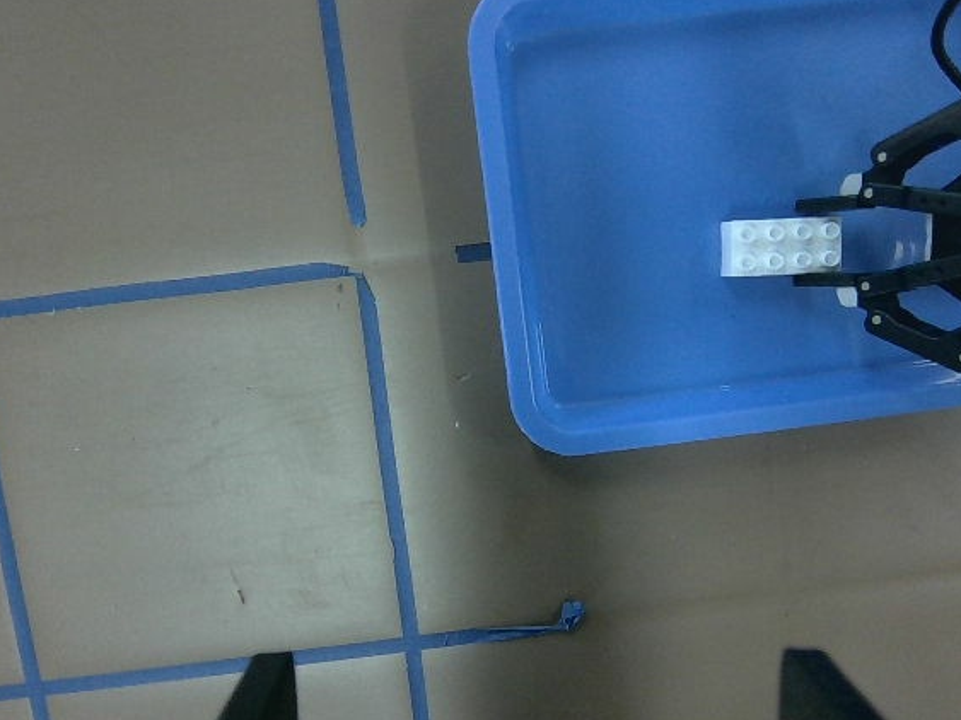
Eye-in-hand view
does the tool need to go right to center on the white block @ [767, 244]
Yes.
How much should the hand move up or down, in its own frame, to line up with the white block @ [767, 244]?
Up by 98 mm.
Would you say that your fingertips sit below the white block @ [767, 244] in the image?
Yes.
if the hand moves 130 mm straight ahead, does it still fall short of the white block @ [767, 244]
Yes.
